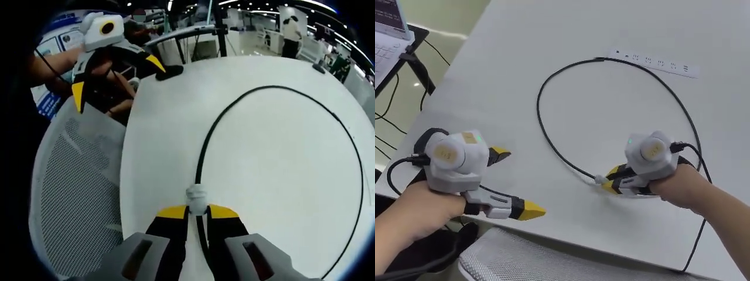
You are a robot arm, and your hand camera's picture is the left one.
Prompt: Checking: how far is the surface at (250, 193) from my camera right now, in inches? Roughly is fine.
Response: 6 in.

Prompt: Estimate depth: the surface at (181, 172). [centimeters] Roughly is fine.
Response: 18 cm.

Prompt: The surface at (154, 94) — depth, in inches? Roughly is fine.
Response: 13 in.

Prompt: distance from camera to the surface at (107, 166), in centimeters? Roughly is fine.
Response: 21 cm.

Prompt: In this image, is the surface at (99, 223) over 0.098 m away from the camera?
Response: Yes.

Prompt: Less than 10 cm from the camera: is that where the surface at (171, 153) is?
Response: No.

